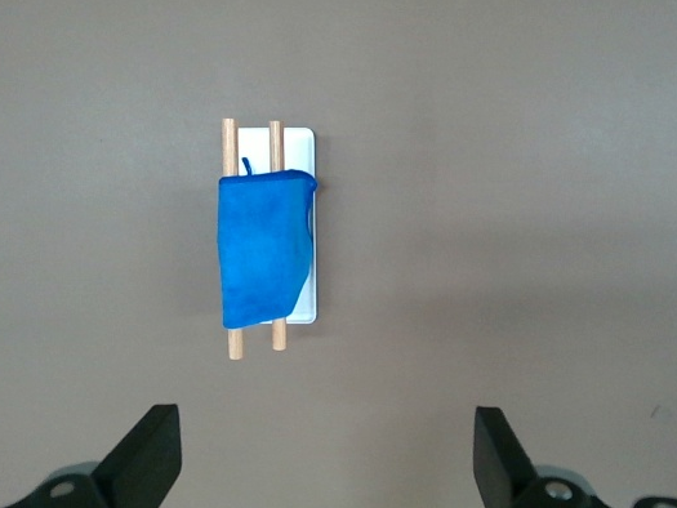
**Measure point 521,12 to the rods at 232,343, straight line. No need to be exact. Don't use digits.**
Five hundred six millimetres

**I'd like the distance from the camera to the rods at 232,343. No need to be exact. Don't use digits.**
Five hundred twenty-three millimetres

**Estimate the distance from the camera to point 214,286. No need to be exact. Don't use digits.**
Six hundred forty millimetres

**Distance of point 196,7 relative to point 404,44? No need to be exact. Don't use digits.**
Two hundred fifty-one millimetres

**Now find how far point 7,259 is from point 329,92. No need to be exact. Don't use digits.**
Four hundred fifty-eight millimetres

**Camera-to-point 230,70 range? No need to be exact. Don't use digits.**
Six hundred three millimetres

